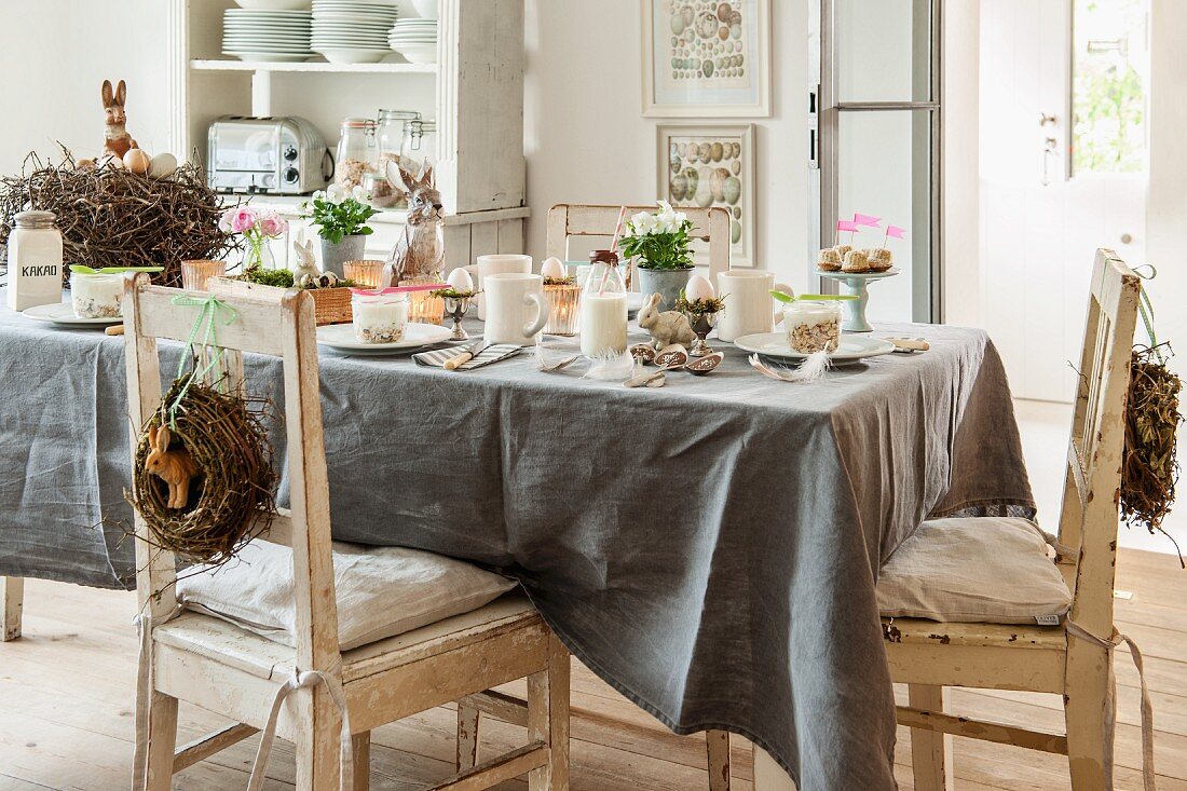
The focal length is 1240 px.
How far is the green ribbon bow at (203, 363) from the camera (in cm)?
145.2
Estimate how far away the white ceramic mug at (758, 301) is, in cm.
188.9
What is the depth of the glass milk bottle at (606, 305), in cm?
173.8
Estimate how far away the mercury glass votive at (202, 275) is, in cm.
214.1
